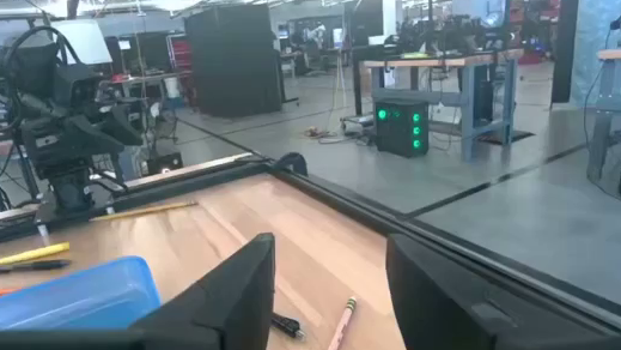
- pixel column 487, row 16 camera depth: 3.2 metres.
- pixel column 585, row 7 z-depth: 3.7 metres.
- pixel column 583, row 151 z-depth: 3.0 metres.
